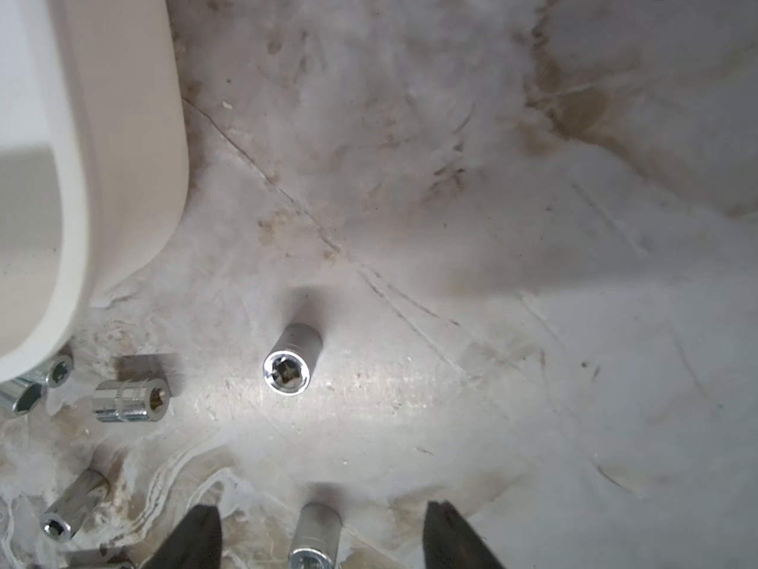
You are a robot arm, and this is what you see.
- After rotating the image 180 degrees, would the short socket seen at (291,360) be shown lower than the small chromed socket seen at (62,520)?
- yes
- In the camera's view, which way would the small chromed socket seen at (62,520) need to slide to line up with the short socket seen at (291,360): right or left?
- right
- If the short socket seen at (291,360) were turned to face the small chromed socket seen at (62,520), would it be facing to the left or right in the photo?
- left
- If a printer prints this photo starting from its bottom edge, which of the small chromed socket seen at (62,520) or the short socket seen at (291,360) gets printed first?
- the small chromed socket
